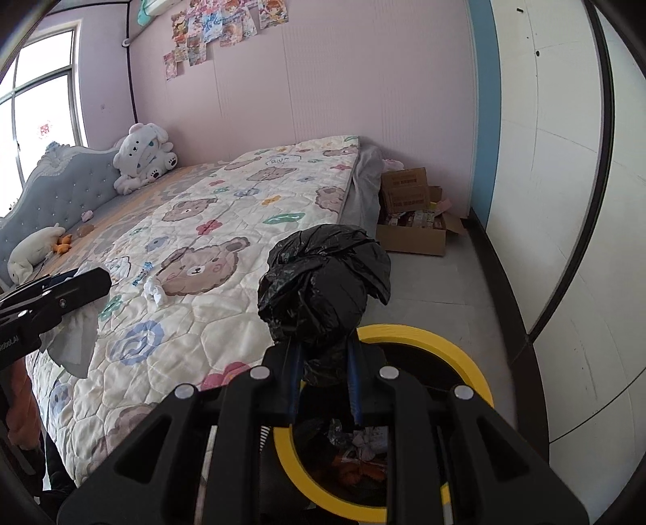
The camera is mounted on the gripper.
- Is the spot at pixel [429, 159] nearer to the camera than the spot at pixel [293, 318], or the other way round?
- The spot at pixel [293, 318] is nearer the lens.
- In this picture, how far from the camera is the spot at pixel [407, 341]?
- That's 13.2 in.
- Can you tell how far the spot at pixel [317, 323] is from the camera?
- The spot at pixel [317, 323] sits about 4.0 in away.
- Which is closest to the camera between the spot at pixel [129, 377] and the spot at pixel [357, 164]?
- The closer one is the spot at pixel [129, 377].
